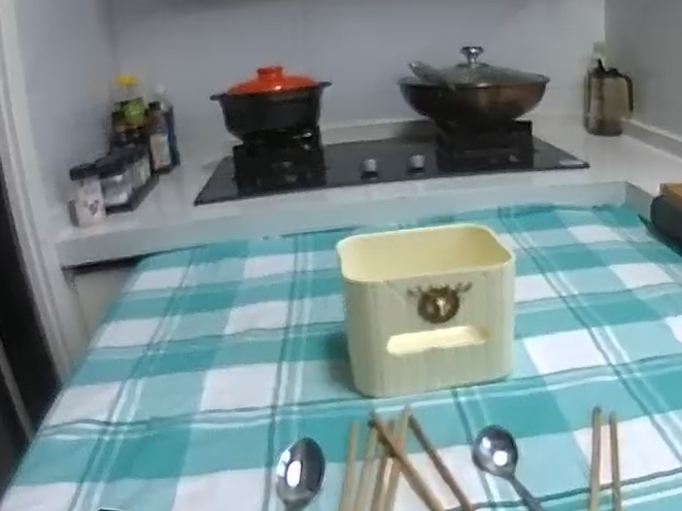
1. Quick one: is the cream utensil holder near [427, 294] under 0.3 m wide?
yes
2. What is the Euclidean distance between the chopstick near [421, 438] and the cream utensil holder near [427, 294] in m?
0.13 m
